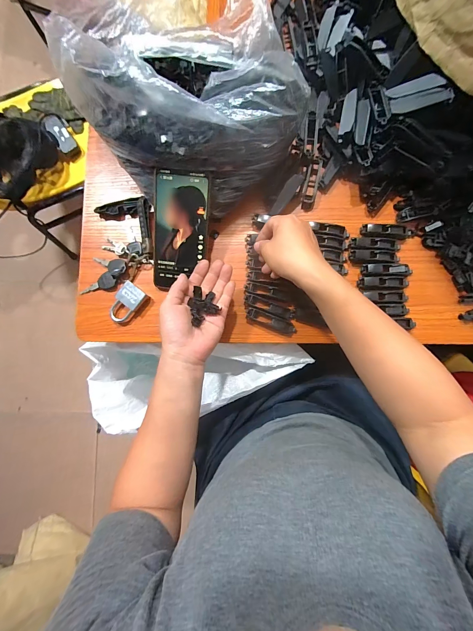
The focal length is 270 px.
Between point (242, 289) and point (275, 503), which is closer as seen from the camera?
point (275, 503)

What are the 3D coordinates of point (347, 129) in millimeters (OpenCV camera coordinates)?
(154, -258, 371)

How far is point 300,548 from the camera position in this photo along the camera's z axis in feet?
0.620

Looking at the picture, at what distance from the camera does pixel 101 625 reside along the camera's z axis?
16.9 centimetres

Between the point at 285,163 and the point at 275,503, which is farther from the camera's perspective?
the point at 285,163

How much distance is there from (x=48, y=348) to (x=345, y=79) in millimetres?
1248

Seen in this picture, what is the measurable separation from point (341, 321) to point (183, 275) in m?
0.199

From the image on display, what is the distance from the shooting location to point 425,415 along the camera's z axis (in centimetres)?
25.7

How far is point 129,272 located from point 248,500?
341 millimetres

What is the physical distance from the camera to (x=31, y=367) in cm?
105.6

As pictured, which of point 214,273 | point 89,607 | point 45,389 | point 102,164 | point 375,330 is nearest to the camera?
point 89,607

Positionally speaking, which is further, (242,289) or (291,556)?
(242,289)

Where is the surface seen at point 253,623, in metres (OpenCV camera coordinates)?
(0.010, 0.181, 0.157)

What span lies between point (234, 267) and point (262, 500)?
0.977ft

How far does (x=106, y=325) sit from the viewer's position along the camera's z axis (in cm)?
41.3

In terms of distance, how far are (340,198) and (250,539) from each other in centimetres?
44.0

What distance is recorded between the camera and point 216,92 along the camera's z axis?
0.324m

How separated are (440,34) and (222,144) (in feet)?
0.887

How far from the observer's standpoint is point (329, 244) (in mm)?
398

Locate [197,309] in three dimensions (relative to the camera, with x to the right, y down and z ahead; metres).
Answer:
(-0.050, -0.008, 0.340)

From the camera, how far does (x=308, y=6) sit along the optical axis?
0.413 meters

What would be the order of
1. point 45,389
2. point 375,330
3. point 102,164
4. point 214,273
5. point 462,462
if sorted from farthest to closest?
point 45,389 → point 102,164 → point 214,273 → point 375,330 → point 462,462

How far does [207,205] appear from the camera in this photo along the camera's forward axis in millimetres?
369
